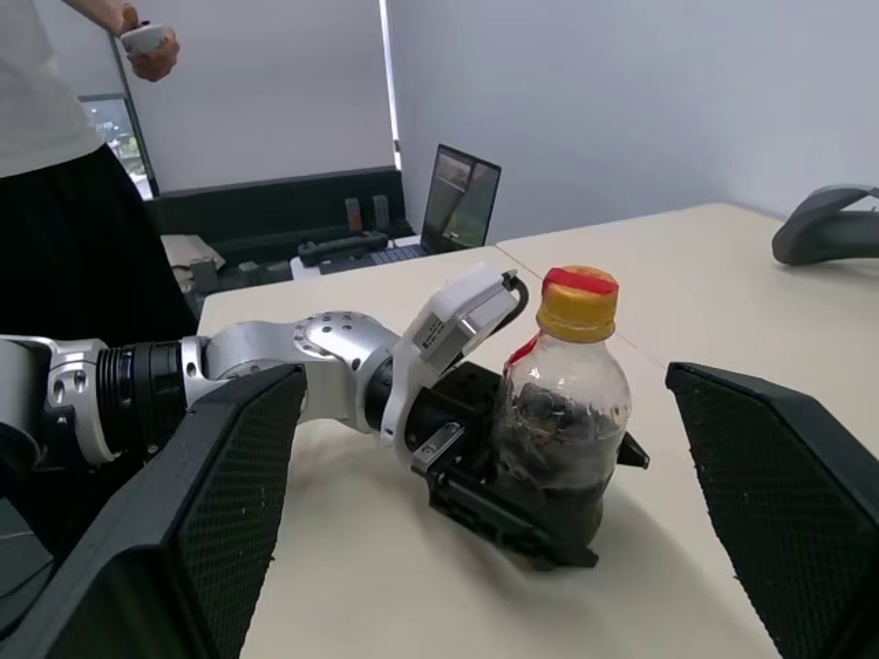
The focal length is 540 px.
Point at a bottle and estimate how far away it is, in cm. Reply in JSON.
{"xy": [563, 411], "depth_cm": 22.9}
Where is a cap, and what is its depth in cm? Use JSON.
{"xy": [578, 309], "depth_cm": 21.4}
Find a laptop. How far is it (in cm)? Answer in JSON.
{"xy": [464, 181], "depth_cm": 94.2}
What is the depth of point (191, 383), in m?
0.28
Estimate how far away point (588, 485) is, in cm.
25.0
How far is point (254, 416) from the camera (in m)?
0.08
